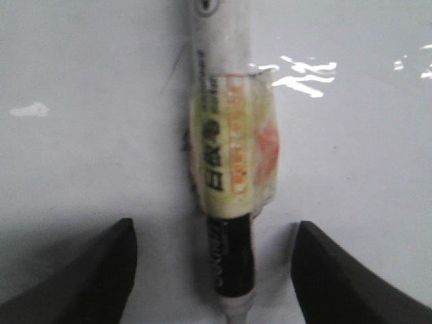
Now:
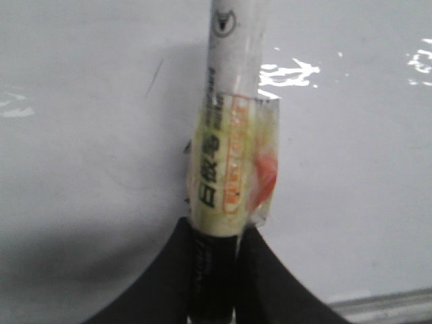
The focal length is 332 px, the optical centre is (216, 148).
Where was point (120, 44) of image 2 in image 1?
[133, 30]
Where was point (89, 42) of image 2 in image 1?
[95, 28]
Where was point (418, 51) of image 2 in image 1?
out of view
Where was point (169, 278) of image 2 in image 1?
on the gripper
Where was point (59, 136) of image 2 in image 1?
[58, 142]
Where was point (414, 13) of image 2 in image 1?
out of view
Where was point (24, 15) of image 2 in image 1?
out of view
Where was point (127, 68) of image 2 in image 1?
[141, 61]
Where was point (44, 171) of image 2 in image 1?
[38, 183]
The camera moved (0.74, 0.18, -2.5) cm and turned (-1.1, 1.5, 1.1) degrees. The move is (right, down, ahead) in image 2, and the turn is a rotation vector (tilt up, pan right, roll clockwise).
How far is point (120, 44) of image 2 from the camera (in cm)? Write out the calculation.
Match in image 1: (133, 30)
Lens distortion: small
With the camera's turn undone = (133, 30) rotated by (1.1, -1.5, -1.1) degrees = (121, 24)
Parallax in y = 24 - 44 = -20 px
Pixels from centre = 24 - 148 = -124 px
Depth = (focal length × move down - pixels from centre × move ahead) / parallax = (332 × 0.18 - (-124) × (-2.5)) / (-20) = (59.76 - 310) / (-20) = -250.24 / (-20) = 12.5 cm
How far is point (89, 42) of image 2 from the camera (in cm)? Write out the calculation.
Match in image 1: (95, 28)
Lens distortion: small
With the camera's turn undone = (95, 28) rotated by (1.1, -1.5, -1.1) degrees = (82, 22)
Parallax in y = 22 - 42 = -20 px
Pixels from centre = 22 - 148 = -126 px
Depth = (focal length × move down - pixels from centre × move ahead) / parallax = (332 × 0.18 - (-126) × (-2.5)) / (-20) = (59.76 - 315) / (-20) = -255.24 / (-20) = 12.8 cm
